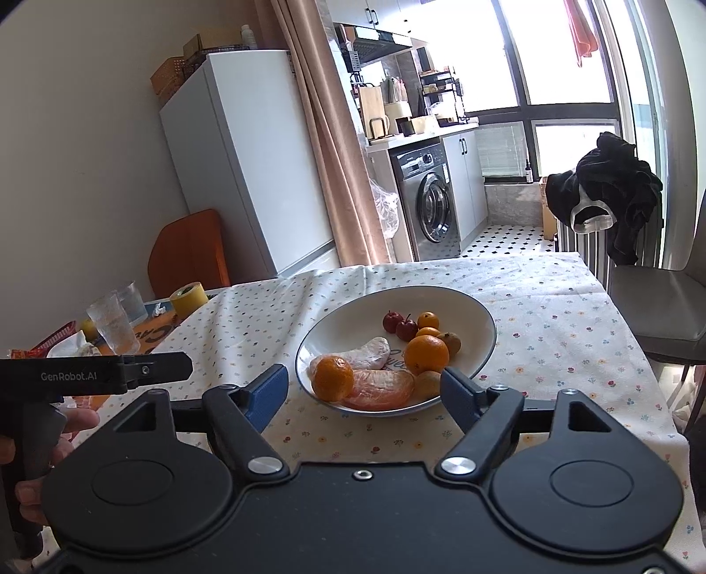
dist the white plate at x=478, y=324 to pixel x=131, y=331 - 608mm
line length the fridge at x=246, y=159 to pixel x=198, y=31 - 1028mm
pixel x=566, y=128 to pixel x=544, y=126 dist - 187mm
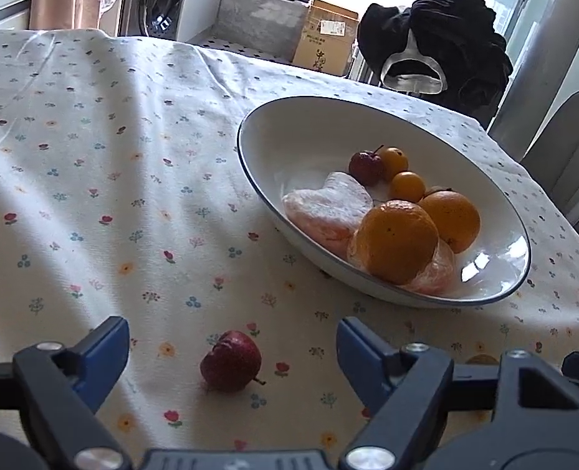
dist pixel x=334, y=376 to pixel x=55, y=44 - 400mm
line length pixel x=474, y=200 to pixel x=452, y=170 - 32mm
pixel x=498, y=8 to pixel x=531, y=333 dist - 1935mm
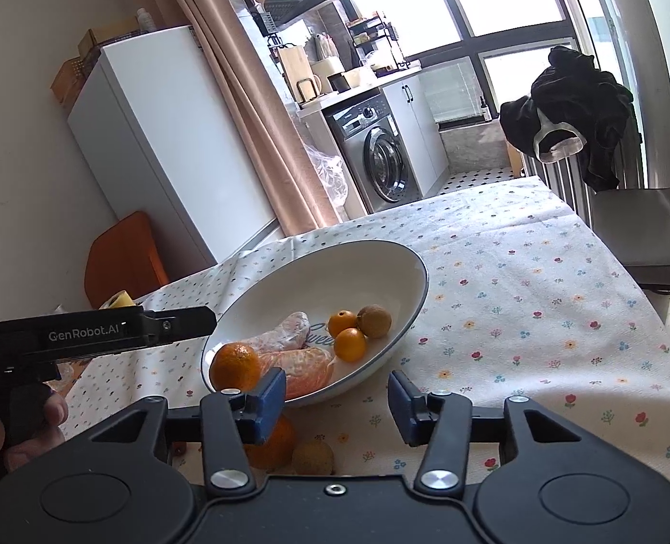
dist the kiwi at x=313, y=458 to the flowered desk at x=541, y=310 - 188mm
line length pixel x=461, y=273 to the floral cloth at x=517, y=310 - 76mm
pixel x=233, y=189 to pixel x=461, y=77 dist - 2118mm
